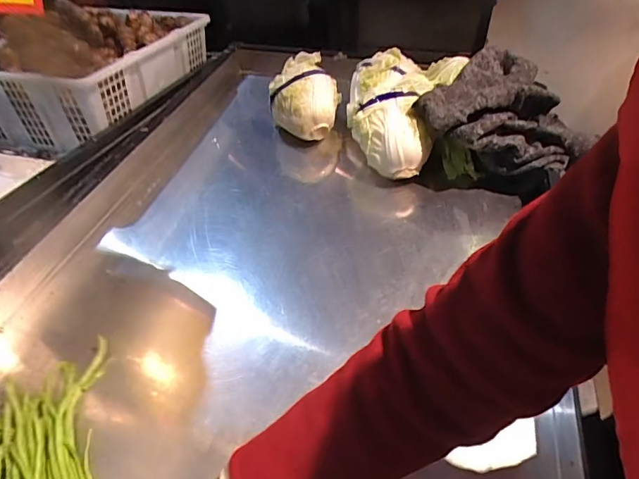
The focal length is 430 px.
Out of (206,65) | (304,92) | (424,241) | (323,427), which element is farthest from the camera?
(206,65)

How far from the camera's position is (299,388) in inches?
21.91

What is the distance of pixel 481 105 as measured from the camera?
753mm

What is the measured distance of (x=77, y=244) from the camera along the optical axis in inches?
30.28

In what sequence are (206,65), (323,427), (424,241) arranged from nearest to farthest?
(323,427) < (424,241) < (206,65)

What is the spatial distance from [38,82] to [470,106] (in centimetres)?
77.7

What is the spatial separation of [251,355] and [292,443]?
289 mm

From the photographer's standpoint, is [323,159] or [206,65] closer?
[323,159]

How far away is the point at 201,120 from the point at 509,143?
72.8 cm

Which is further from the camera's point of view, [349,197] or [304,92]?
[304,92]

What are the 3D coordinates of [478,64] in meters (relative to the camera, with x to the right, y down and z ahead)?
(0.316, -0.349, 0.860)

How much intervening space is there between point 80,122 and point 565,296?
857 mm

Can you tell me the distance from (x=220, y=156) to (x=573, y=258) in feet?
2.85

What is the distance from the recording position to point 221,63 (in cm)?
122.0

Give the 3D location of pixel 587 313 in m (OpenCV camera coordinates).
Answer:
(0.138, 0.038, 0.222)

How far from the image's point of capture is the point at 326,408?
12.60 inches

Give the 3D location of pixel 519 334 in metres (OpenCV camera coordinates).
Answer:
(0.110, 0.052, 0.237)

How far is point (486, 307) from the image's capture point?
0.24m

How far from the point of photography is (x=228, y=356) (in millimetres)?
592

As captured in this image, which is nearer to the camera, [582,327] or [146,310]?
[582,327]

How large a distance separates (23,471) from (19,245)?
34.9 centimetres

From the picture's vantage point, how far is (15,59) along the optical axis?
934 millimetres

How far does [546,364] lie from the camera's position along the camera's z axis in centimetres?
24.1
